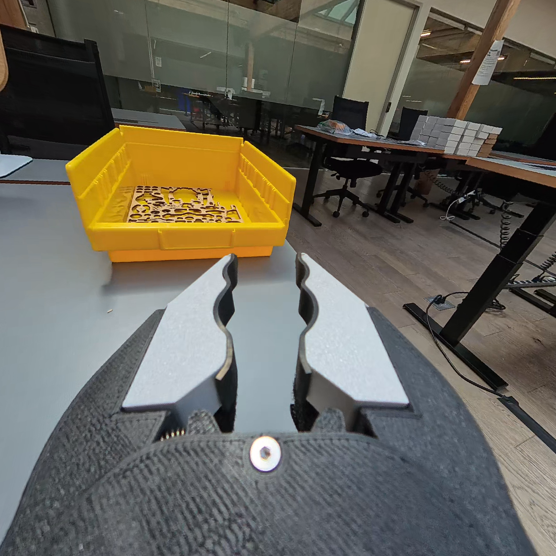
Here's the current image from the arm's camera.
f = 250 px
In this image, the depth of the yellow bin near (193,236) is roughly 27 centimeters.
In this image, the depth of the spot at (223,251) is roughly 30 centimeters.
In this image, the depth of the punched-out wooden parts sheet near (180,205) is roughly 41 centimeters.
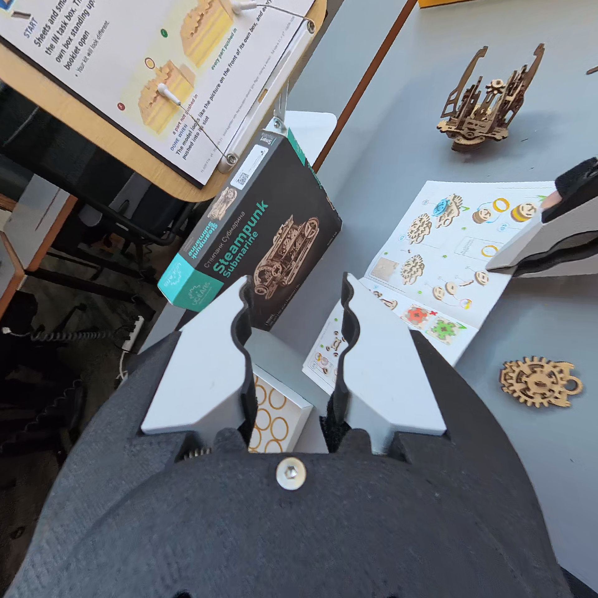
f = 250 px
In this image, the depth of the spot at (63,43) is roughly 22 centimeters.
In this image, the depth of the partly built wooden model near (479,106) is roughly 28 centimeters.
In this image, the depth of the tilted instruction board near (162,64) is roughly 26 centimeters.
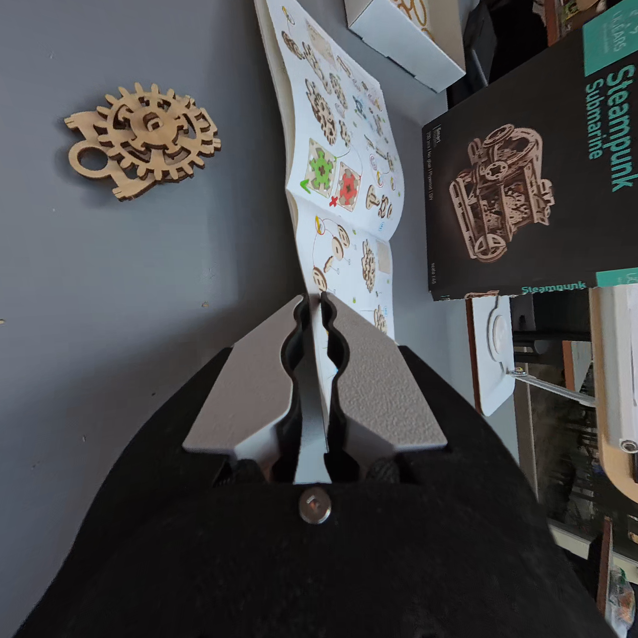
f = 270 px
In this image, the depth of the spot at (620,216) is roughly 19 centimeters.
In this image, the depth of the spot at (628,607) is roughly 146 centimeters.
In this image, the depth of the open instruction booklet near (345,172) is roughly 18 centimeters.
